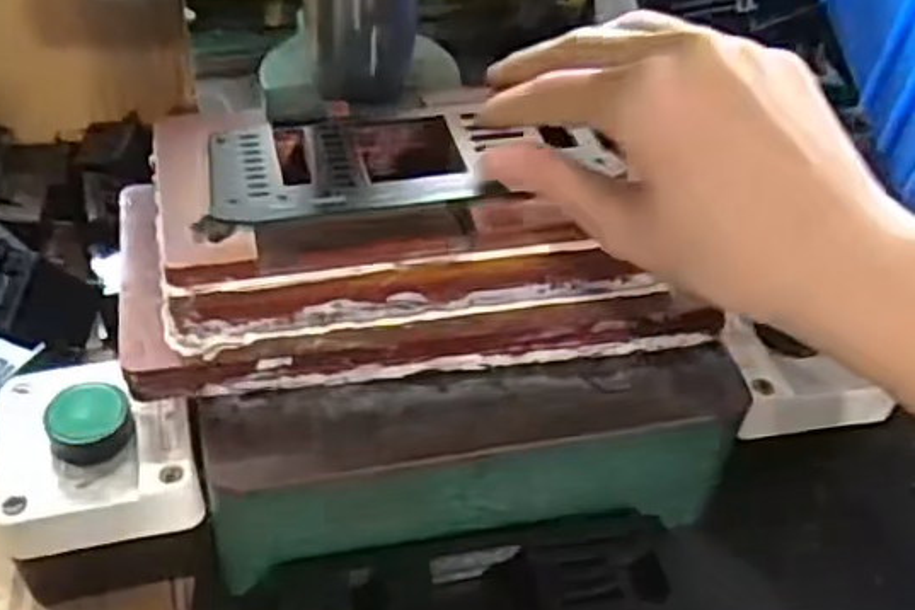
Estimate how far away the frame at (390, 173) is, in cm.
35.7
